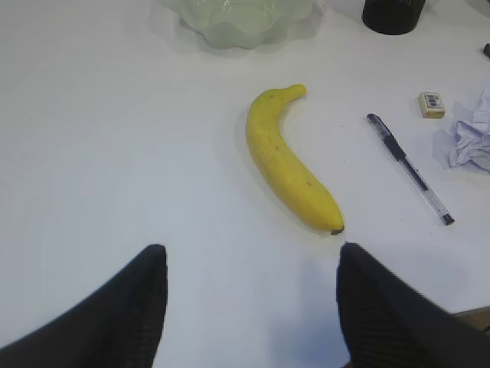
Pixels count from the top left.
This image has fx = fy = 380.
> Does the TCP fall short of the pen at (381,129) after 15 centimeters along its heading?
Yes
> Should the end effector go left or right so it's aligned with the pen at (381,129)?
Right
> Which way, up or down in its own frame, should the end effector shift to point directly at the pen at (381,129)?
Down
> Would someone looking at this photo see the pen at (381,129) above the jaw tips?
Yes
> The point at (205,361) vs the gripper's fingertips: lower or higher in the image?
Lower
